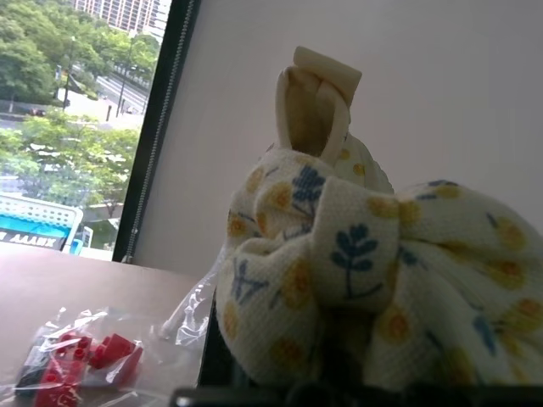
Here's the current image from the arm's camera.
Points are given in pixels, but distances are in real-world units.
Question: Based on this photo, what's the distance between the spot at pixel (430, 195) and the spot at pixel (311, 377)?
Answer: 4.9 cm

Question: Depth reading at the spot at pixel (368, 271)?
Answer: 7.0 cm

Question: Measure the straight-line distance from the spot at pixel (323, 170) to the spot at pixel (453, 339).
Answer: 4.6 cm

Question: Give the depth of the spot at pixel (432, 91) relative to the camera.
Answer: 54.5 cm

